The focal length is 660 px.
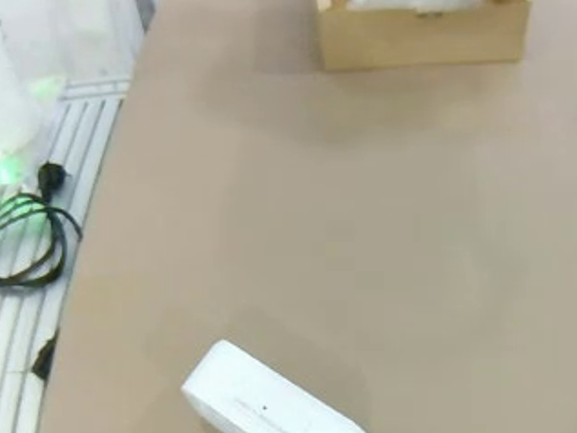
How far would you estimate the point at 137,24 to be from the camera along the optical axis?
2.26 m

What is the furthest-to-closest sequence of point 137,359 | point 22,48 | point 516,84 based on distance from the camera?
1. point 22,48
2. point 516,84
3. point 137,359

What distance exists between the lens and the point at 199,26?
874 mm

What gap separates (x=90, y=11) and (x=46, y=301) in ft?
4.80

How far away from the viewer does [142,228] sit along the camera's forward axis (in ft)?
2.13

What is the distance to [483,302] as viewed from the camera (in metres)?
0.56

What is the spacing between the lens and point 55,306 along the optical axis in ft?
2.52

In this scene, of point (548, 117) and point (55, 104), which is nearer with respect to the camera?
point (548, 117)

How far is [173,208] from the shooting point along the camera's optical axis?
0.66 m

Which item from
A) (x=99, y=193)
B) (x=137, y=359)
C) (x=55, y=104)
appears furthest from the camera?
(x=55, y=104)

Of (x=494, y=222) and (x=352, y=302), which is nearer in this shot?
(x=352, y=302)

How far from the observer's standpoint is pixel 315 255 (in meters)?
0.61

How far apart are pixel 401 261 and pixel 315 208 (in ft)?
0.34

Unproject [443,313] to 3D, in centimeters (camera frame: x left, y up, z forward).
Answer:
(-13.1, -8.2, 55.2)

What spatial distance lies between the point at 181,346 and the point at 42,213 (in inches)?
15.91

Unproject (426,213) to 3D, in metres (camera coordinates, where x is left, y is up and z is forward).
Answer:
(-0.131, 0.004, 0.626)

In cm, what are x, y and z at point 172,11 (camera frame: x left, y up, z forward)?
(16.8, 29.0, 90.5)

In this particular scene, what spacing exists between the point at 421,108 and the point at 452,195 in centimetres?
13.4

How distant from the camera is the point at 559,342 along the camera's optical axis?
1.705 ft

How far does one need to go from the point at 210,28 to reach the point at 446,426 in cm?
61.0

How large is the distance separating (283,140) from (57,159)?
400mm

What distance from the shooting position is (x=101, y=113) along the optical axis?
0.98 meters

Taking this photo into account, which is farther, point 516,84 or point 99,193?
point 516,84
